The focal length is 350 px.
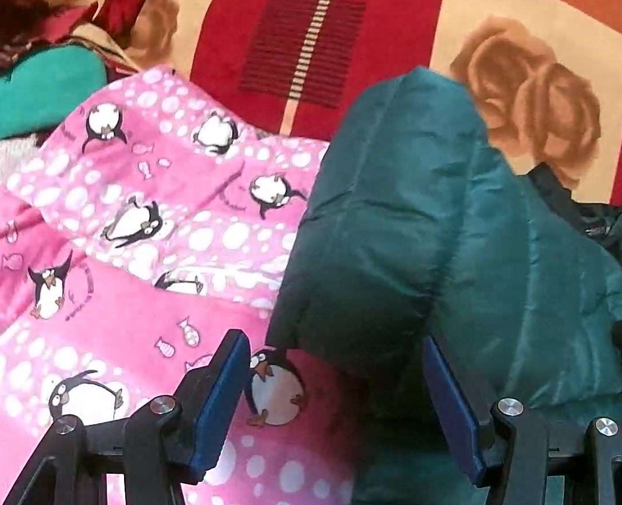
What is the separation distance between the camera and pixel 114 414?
155 mm

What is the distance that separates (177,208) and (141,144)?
0.291ft

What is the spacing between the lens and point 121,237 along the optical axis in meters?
0.23

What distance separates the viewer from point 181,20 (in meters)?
0.34

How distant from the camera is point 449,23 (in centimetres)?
29.9

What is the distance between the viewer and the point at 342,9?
0.33 m

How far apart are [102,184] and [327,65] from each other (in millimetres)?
254

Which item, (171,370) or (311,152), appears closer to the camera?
(171,370)

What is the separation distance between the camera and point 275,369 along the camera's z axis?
18.8 cm

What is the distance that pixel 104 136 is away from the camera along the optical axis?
0.855 ft

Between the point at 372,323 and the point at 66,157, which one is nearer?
the point at 372,323

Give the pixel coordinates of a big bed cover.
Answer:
(396, 25)

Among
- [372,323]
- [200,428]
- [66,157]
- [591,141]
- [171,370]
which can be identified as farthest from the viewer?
[591,141]

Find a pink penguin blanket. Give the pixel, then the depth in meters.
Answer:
(111,281), 0.219 meters

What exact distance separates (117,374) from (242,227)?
13.4 centimetres

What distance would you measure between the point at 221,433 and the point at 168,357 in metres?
0.12

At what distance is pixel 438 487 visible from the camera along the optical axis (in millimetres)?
130

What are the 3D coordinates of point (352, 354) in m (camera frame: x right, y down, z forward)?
(0.016, 0.039, 0.129)

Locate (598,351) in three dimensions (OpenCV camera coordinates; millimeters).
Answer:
(183, 64, 162)
